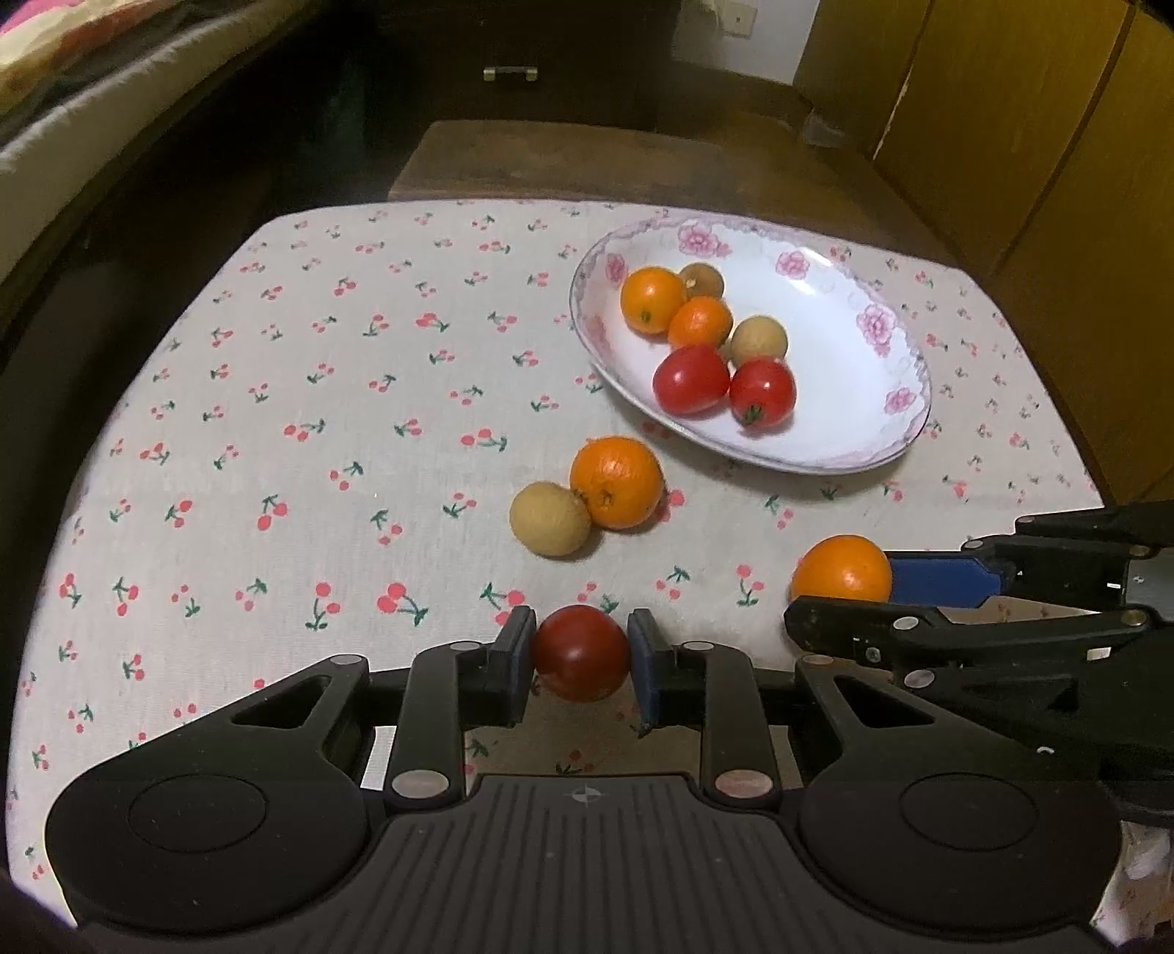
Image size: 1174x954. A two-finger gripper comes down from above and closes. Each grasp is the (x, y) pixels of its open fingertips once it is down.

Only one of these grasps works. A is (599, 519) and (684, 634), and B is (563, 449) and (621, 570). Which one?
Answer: B

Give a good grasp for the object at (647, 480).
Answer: [[550, 459], [616, 567]]

